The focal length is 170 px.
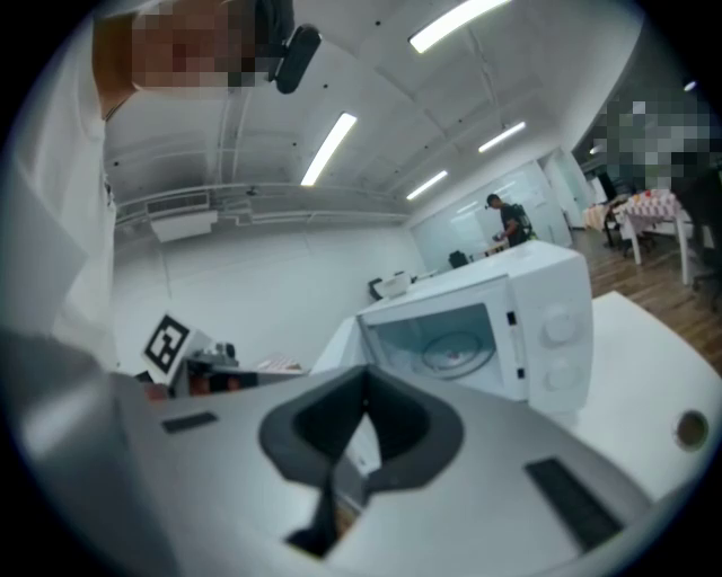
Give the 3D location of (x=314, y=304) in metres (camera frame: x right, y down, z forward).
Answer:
(-0.985, 0.411, 3.223)

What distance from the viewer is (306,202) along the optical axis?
10.812 ft

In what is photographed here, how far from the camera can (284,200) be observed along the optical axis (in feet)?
9.87

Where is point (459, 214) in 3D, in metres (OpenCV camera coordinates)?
(2.822, -2.058, 4.459)

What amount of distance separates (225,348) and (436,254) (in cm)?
585.0

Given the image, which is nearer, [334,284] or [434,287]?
[434,287]

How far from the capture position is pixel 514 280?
17.1 cm

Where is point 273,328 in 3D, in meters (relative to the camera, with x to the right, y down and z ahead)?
(-1.571, 0.773, 2.676)

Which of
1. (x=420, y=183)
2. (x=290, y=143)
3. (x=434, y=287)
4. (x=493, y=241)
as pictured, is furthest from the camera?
(x=420, y=183)

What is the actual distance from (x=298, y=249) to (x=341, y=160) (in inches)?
84.62

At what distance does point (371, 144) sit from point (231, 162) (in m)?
2.72

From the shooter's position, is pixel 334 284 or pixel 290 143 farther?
pixel 334 284

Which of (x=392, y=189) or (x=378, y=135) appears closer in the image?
(x=378, y=135)

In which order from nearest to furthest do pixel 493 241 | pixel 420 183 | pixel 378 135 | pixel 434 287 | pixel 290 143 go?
pixel 434 287 → pixel 290 143 → pixel 378 135 → pixel 493 241 → pixel 420 183

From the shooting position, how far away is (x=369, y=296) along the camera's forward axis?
4037 millimetres

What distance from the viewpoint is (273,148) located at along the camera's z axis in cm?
215.3

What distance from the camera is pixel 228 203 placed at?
2084mm

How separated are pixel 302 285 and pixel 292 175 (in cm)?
228.8

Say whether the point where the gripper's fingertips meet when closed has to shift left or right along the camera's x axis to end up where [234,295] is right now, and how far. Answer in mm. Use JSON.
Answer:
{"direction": "left", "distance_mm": 2179}

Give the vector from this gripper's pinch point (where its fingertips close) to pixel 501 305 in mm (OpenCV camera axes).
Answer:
(208, -20, 103)

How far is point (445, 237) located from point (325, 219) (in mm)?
3687

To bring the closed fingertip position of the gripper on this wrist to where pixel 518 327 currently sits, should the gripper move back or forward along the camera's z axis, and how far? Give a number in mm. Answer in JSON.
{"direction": "forward", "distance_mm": 89}

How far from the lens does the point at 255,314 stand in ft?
8.40

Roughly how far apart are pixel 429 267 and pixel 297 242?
168.74 inches

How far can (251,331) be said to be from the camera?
2444 millimetres

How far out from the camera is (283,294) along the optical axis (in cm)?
293.9

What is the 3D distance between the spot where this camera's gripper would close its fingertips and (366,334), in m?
0.33
